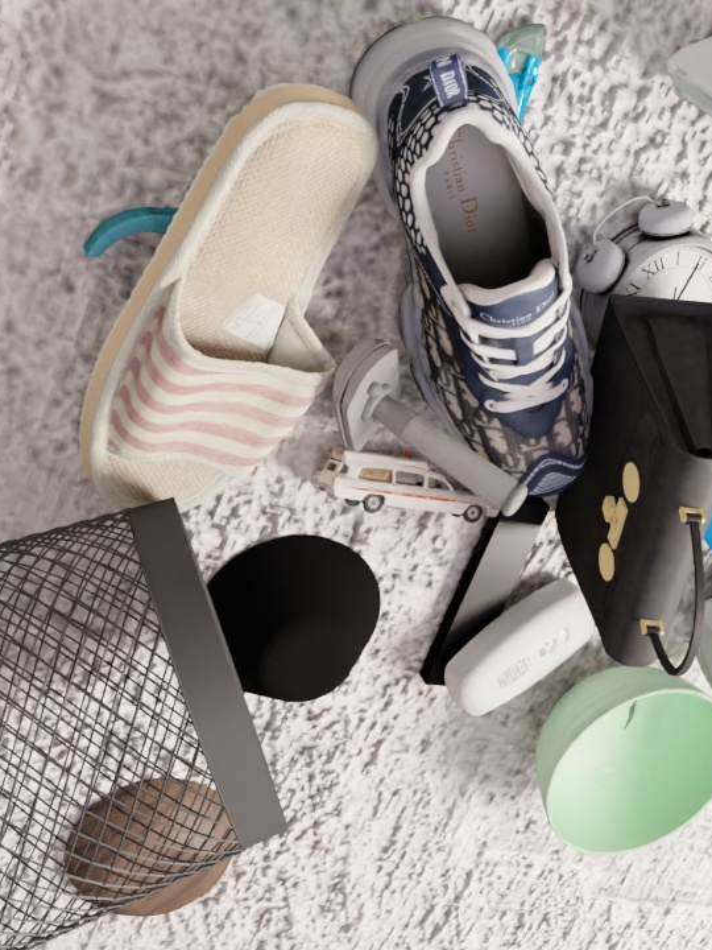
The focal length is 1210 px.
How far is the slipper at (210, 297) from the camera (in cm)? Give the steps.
Edge pixels: (345, 97), (120, 508)
Physical span across the line of sight ≈ 24.0 cm
Span in the image = sqrt((345 - 120)^2 + (508 - 97)^2) = 469 px
Depth = focal length * physical span / span in the image = 1210 * 24.0 / 469 = 61.9 cm
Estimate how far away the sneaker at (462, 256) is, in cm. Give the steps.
Edge pixels: (429, 18), (538, 498)
Physical span across the line of sight ≈ 25.5 cm
Span in the image = sqrt((538 - 429)^2 + (498 - 18)^2) = 492 px
Depth = focal length * physical span / span in the image = 1210 * 25.5 / 492 = 62.7 cm
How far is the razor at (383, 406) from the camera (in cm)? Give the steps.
Edge pixels: (352, 348), (509, 515)
Physical span across the line of sight ≈ 12.7 cm
Span in the image = sqrt((509 - 352)^2 + (515 - 348)^2) = 229 px
Depth = focal length * physical span / span in the image = 1210 * 12.7 / 229 = 67.1 cm
